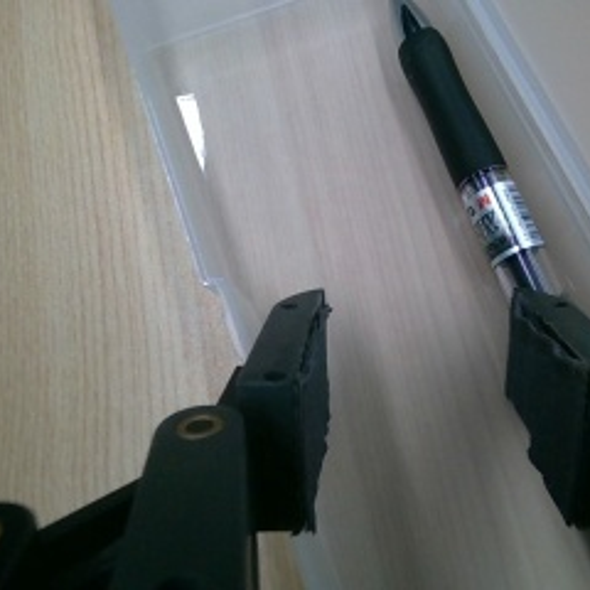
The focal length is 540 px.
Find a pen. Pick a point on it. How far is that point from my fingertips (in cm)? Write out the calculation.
Where the fingertips would meet: at (415, 325), depth ≈ 11.2 cm
Pen: at (490, 197), depth ≈ 11.3 cm
Ahead = object depth - fingertip depth = 11.3 - 11.2 = 0.1 cm
Right of the fingertips ≈ 1.6 cm
Down from the fingertips ≈ -2.7 cm
Total distance = √(ahead² + right² + down²) = √(0.1² + 1.6² + (-2.7)²) = 3.1 cm
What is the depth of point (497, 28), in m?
0.136
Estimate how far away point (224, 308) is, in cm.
11.7
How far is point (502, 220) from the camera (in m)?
0.109
